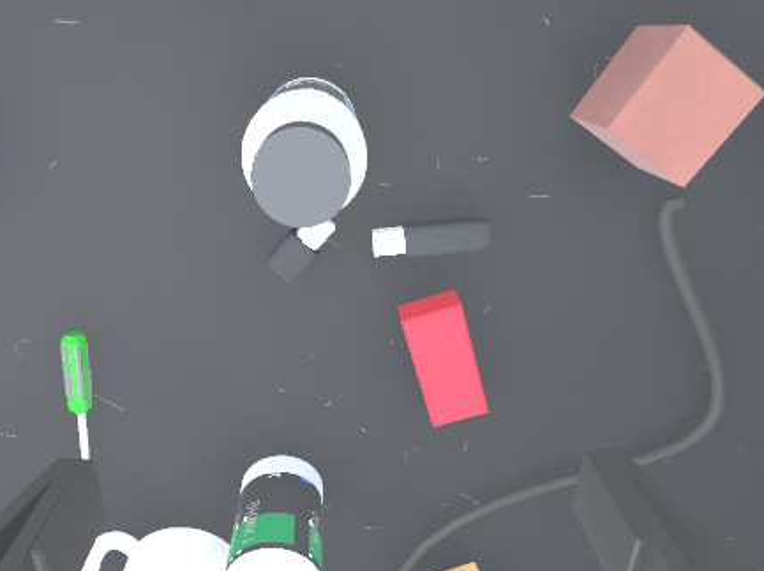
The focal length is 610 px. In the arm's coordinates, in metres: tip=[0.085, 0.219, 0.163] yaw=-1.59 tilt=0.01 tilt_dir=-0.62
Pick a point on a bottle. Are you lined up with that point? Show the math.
Bottle: pixel (304, 154)
Where the gripper would land: (331, 200)
Offset right in the picture ~ -0.008 m
Offset up in the picture ~ 0.041 m
Picture right, in the arm's axes = (cos(yaw), sin(yaw)) = (cos(-1.59), sin(-1.59)) = (-0.019, -1.000)
Picture up, in the arm's axes = (-sin(yaw), cos(yaw)) = (1.000, -0.019)
Move = offset right * picture right + offset up * picture up = -0.008 * (-0.019, -1.000) + 0.041 * (1.000, -0.019) = (0.041, 0.007) m
Target = tip + move = (0.085, 0.219) + (0.041, 0.007) = (0.126, 0.226) m
Distance to move = sqrt(0.041**2 + 0.007**2) = 0.042 m
Lined up (within 0.02 m)? 0.042 >= 0.02, so no
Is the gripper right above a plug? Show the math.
Plug: pixel (299, 251)
Where the gripper would land: (331, 200)
Offset right in the picture ~ -0.017 m
Offset up in the picture ~ -0.021 m
Picture right, in the arm's axes = (cos(yaw), sin(yaw)) = (cos(-1.59), sin(-1.59)) = (-0.019, -1.000)
Picture up, in the arm's axes = (-sin(yaw), cos(yaw)) = (1.000, -0.019)
Move = offset right * picture right + offset up * picture up = -0.017 * (-0.019, -1.000) + (-0.021) * (1.000, -0.019) = (-0.021, 0.017) m
Target = tip + move = (0.085, 0.219) + (-0.021, 0.017) = (0.064, 0.236) m
Distance to move = sqrt((-0.021)**2 + 0.017**2) = 0.027 m
Lined up (within 0.02 m)? 0.027 >= 0.02, so no
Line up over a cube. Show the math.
Cube: pixel (667, 101)
Where the gripper would land: (331, 200)
Offset right in the picture ~ 0.130 m
Offset up in the picture ~ 0.048 m
Picture right, in the arm's axes = (cos(yaw), sin(yaw)) = (cos(-1.59), sin(-1.59)) = (-0.019, -1.000)
Picture up, in the arm's axes = (-sin(yaw), cos(yaw)) = (1.000, -0.019)
Move = offset right * picture right + offset up * picture up = 0.130 * (-0.019, -1.000) + 0.048 * (1.000, -0.019) = (0.046, -0.131) m
Target = tip + move = (0.085, 0.219) + (0.046, -0.131) = (0.131, 0.088) m
Distance to move = sqrt(0.046**2 + (-0.131)**2) = 0.139 m
Lined up to begin with (within 0.02 m)? 0.139 >= 0.02, so no
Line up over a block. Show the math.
Block: pixel (443, 358)
Where the gripper would land: (331, 200)
Offset right in the picture ~ 0.055 m
Offset up in the picture ~ -0.076 m
Picture right, in the arm's axes = (cos(yaw), sin(yaw)) = (cos(-1.59), sin(-1.59)) = (-0.019, -1.000)
Picture up, in the arm's axes = (-sin(yaw), cos(yaw)) = (1.000, -0.019)
Move = offset right * picture right + offset up * picture up = 0.055 * (-0.019, -1.000) + (-0.076) * (1.000, -0.019) = (-0.077, -0.054) m
Target = tip + move = (0.085, 0.219) + (-0.077, -0.054) = (0.008, 0.165) m
Distance to move = sqrt((-0.077)**2 + (-0.054)**2) = 0.094 m
Lined up to begin with (within 0.02 m)? 0.094 >= 0.02, so no
